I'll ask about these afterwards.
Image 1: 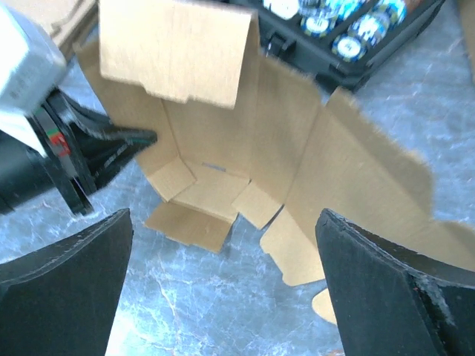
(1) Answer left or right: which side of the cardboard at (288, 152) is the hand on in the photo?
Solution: left
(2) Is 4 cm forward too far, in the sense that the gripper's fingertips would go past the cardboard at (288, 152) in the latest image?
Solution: no
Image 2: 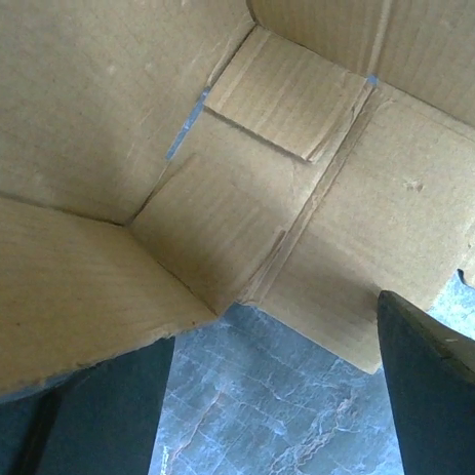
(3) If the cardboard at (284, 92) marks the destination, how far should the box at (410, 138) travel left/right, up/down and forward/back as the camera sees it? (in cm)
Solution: 4.4 cm to the left / 1.7 cm up / 0.5 cm forward
